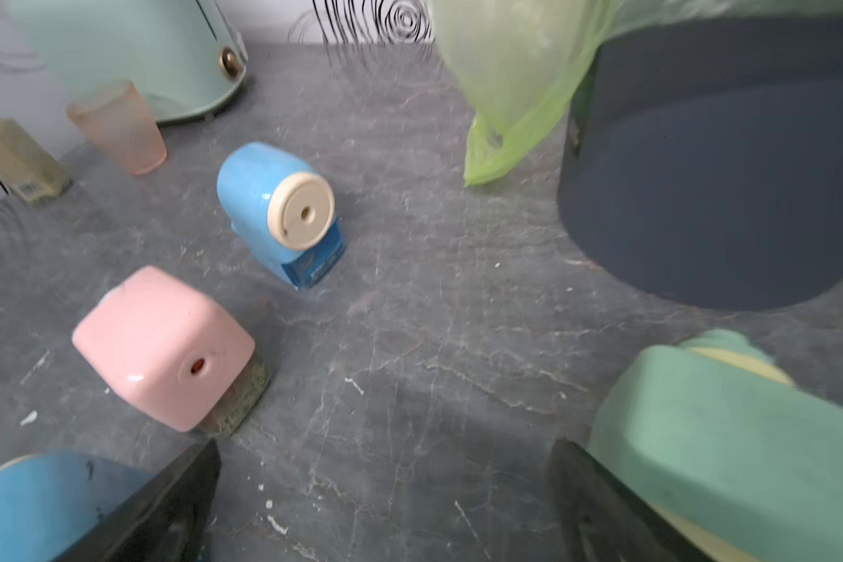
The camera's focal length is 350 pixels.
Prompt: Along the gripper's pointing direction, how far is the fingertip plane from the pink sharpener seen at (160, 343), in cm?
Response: 6.2 centimeters

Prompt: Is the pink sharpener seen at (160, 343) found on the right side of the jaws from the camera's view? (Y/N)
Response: N

